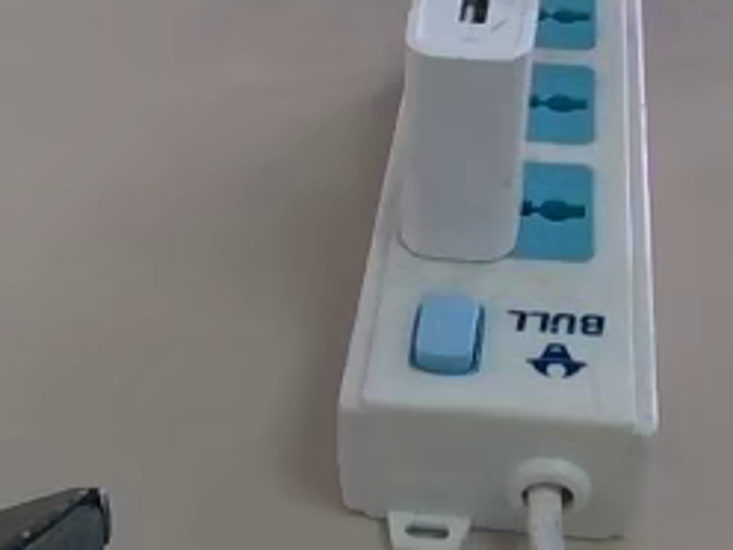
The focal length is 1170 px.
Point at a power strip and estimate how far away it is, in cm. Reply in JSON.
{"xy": [500, 377], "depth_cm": 21.3}
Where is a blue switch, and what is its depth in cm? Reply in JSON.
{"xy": [447, 332], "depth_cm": 21.5}
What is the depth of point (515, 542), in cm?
23.1
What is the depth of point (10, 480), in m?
0.244
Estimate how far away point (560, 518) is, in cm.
22.0
